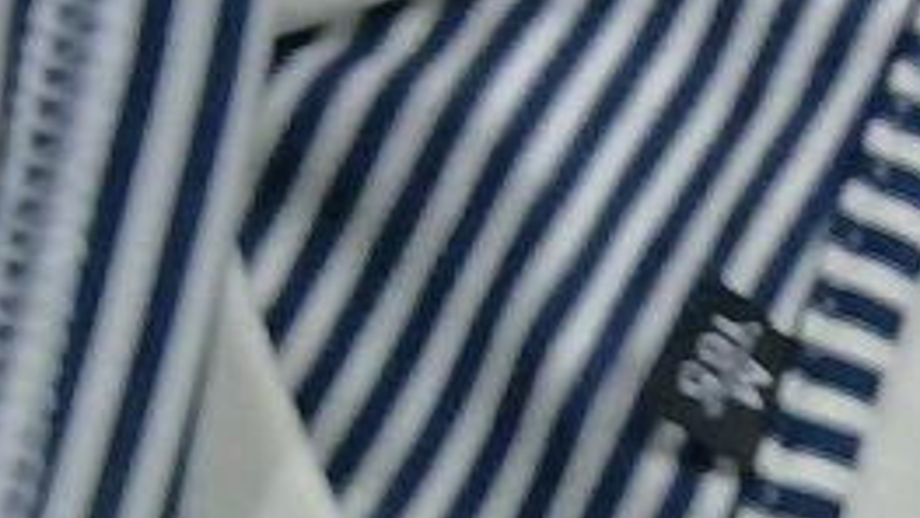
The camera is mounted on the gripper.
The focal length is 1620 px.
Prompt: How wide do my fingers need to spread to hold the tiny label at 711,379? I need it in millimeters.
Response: 12 millimeters

